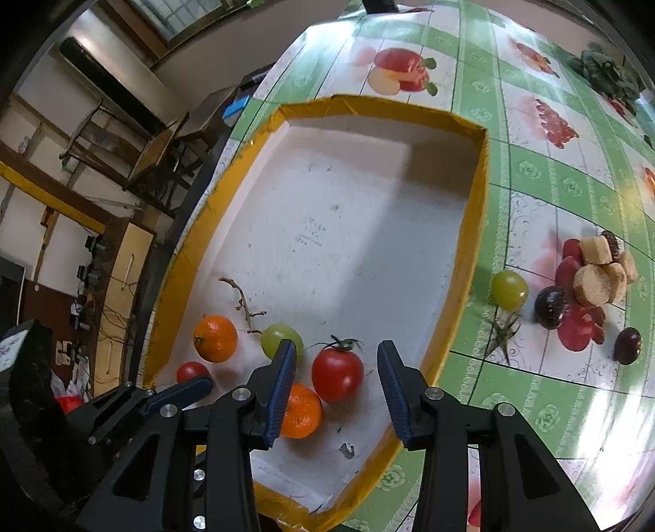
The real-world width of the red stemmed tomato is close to 31 millimetres.
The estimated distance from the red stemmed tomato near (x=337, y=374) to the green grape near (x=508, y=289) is 115 millimetres.
